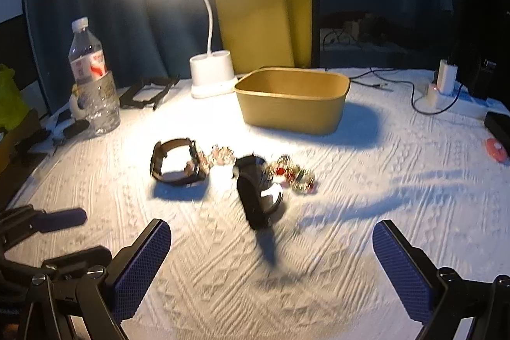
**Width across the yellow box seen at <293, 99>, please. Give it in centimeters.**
14.6 centimeters

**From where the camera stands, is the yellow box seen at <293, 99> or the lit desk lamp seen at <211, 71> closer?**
the yellow box

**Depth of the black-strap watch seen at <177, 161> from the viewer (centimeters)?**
29.4 centimeters

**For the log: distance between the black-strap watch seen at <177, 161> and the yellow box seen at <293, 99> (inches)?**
6.6 inches

